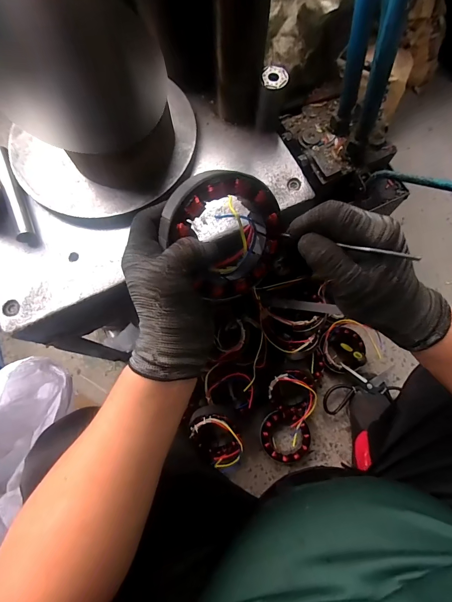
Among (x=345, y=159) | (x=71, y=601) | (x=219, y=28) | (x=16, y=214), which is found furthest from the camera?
(x=345, y=159)

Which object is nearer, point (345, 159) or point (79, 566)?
point (79, 566)

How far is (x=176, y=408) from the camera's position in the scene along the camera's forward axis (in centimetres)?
28.3

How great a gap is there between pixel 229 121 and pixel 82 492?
1.653 feet

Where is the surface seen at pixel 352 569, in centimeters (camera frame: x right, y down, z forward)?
(10.6, 22.4, 26.0)

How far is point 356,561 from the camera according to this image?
26.5cm

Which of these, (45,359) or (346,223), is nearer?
(346,223)

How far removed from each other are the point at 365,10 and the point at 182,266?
45.5 cm

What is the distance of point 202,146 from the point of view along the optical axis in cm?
46.5

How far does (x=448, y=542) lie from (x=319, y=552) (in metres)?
0.113

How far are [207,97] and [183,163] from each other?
0.141 metres

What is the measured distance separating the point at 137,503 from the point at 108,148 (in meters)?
0.380

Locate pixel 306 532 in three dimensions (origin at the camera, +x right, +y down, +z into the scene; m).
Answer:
(0.079, 0.225, 0.303)

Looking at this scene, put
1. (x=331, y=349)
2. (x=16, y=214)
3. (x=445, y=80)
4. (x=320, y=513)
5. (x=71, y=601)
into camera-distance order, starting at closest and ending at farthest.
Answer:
(x=71, y=601) < (x=320, y=513) < (x=16, y=214) < (x=331, y=349) < (x=445, y=80)

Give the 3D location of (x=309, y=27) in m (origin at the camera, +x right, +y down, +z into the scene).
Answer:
(0.145, -0.471, 0.537)

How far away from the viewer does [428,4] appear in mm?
780

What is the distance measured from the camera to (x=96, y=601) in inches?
9.90

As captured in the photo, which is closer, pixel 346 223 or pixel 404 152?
pixel 346 223

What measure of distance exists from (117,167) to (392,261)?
0.335 metres

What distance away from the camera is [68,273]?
0.420 metres

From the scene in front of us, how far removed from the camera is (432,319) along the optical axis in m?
0.270

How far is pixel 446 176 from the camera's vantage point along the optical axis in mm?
1001

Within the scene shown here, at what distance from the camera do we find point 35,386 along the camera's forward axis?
17.10 inches
